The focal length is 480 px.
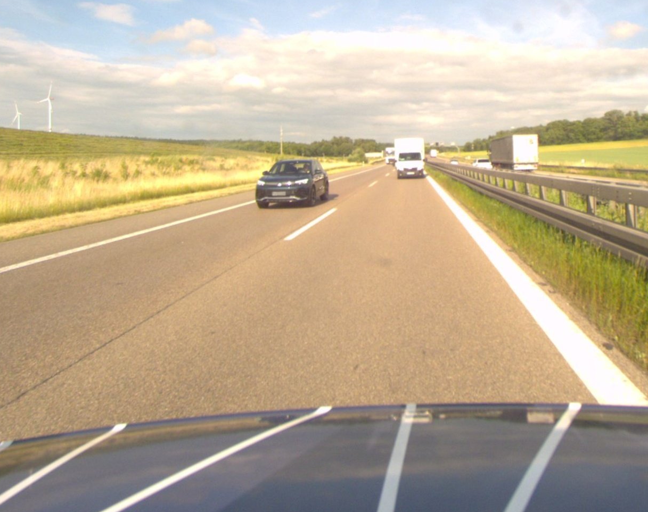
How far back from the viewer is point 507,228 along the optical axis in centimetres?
912

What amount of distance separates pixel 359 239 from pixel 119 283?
4.39 m

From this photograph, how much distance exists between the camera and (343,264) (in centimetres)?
794

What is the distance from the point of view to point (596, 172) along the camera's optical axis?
37.9 metres

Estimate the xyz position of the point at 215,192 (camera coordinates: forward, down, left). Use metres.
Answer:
(28.56, -3.65, 5.77)

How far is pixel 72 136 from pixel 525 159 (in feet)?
242

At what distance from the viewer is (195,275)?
7.89 meters

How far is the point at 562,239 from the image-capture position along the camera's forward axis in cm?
642

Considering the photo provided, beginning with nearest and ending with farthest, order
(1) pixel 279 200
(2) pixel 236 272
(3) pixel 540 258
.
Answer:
1. (3) pixel 540 258
2. (2) pixel 236 272
3. (1) pixel 279 200

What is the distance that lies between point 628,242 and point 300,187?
475 inches

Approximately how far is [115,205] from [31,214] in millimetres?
3989

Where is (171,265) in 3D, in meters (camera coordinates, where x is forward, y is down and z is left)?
(8.83, 0.10, 2.40)

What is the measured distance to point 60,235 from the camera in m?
14.2

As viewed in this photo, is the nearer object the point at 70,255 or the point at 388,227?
the point at 70,255

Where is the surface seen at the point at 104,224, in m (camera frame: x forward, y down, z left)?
(15.89, -1.08, 6.29)

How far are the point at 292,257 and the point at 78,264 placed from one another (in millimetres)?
3717

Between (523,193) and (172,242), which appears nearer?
(523,193)

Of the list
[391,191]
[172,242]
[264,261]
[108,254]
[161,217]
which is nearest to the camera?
[264,261]

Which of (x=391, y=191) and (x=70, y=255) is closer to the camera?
(x=70, y=255)

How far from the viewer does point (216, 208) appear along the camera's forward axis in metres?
19.4

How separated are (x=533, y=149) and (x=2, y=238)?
137 feet

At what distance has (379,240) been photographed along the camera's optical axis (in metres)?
9.98

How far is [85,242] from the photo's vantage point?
1237 centimetres
